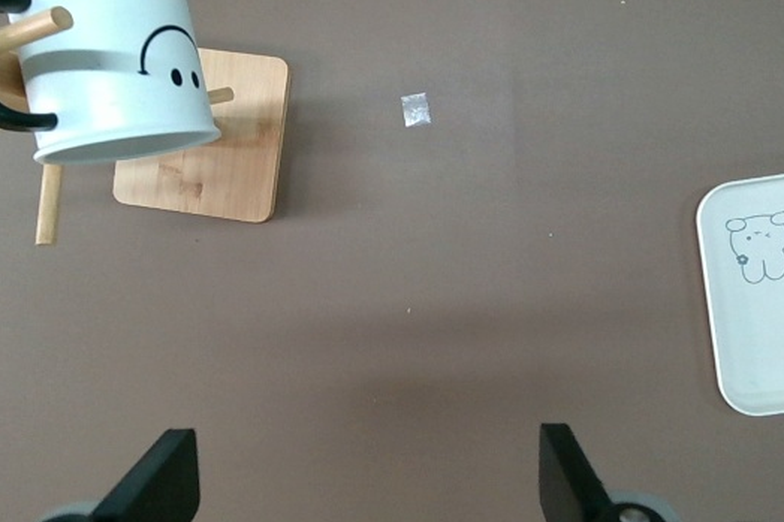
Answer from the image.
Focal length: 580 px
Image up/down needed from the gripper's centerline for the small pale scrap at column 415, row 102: up
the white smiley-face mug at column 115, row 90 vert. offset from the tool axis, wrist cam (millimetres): 116 up
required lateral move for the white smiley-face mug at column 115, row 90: left
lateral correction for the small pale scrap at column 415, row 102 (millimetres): 16 right
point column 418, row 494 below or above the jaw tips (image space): below
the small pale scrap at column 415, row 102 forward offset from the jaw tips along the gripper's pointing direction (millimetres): 401
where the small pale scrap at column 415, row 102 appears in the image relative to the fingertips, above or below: above
